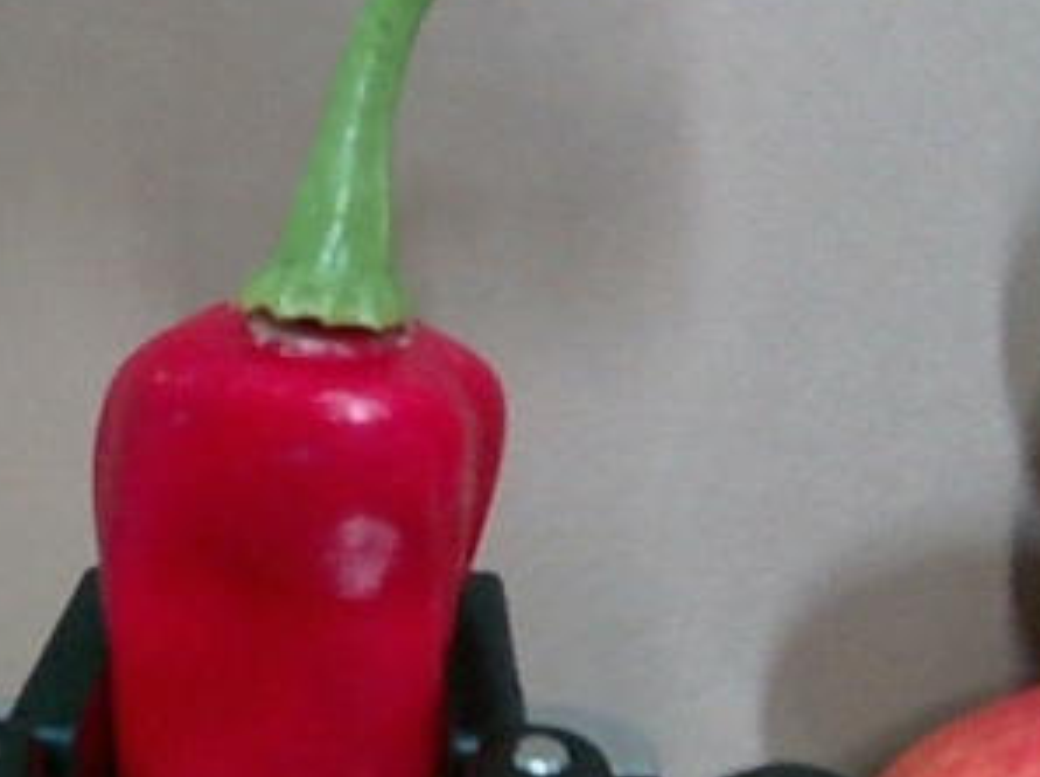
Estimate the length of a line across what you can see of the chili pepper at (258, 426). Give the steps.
True size ≈ 4.1 cm
Edge pixels: (107, 407), (500, 458)
Apparent size = √((500 − 107)² + (458 − 407)²) = 396 px
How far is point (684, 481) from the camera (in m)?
0.222
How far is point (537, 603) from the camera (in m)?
0.227
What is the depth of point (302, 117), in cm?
22.8
